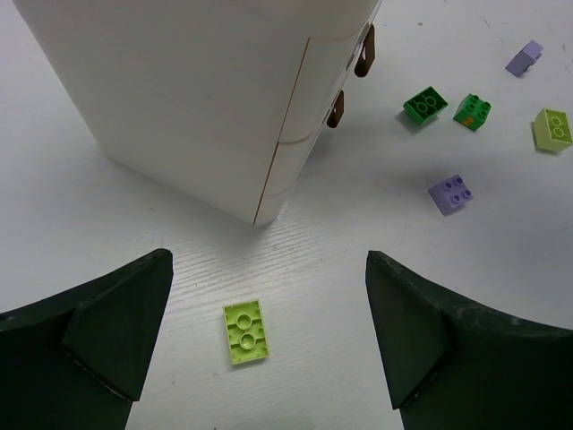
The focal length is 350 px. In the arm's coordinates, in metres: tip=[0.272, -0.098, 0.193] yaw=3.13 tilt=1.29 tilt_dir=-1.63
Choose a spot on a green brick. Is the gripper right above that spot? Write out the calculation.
Green brick: pixel (243, 317)
Going straight down, the gripper lands at: (238, 312)
Error right in the picture ≈ 0.005 m
Error up in the picture ≈ -0.004 m
Picture right, in the arm's axes = (cos(yaw), sin(yaw)) = (cos(3.13), sin(3.13)) = (-1.000, 0.012)
Picture up, in the arm's axes = (-sin(yaw), cos(yaw)) = (-0.012, -1.000)
Move = error right · picture right + error up · picture up = 0.005 · (-1.000, 0.012) + (-0.004) · (-0.012, -1.000) = (-0.005, 0.004) m
New position = tip + move = (0.272, -0.098) + (-0.005, 0.004) = (0.267, -0.094) m
Distance to move = √((-0.005)² + 0.004²) = 0.006 m
Lined up (within 0.02 m)? 0.006 < 0.02, so yes
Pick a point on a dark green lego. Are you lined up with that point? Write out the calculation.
Dark green lego: pixel (472, 112)
Going straight down, the gripper lands at: (238, 312)
Error right in the picture ≈ 0.268 m
Error up in the picture ≈ 0.242 m
Picture right, in the arm's axes = (cos(yaw), sin(yaw)) = (cos(3.13), sin(3.13)) = (-1.000, 0.012)
Picture up, in the arm's axes = (-sin(yaw), cos(yaw)) = (-0.012, -1.000)
Move = error right · picture right + error up · picture up = 0.268 · (-1.000, 0.012) + 0.242 · (-0.012, -1.000) = (-0.271, -0.239) m
New position = tip + move = (0.272, -0.098) + (-0.271, -0.239) = (0.001, -0.337) m
Distance to move = √((-0.271)² + (-0.239)²) = 0.361 m
Lined up (within 0.02 m)? 0.361 ≥ 0.02, so no
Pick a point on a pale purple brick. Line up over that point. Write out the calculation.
Pale purple brick: pixel (450, 193)
Going straight down, the gripper lands at: (238, 312)
Error right in the picture ≈ 0.220 m
Error up in the picture ≈ 0.131 m
Picture right, in the arm's axes = (cos(yaw), sin(yaw)) = (cos(3.13), sin(3.13)) = (-1.000, 0.012)
Picture up, in the arm's axes = (-sin(yaw), cos(yaw)) = (-0.012, -1.000)
Move = error right · picture right + error up · picture up = 0.220 · (-1.000, 0.012) + 0.131 · (-0.012, -1.000) = (-0.222, -0.128) m
New position = tip + move = (0.272, -0.098) + (-0.222, -0.128) = (0.050, -0.226) m
Distance to move = √((-0.222)² + (-0.128)²) = 0.256 m
Lined up already (within 0.02 m)? 0.256 ≥ 0.02, so no
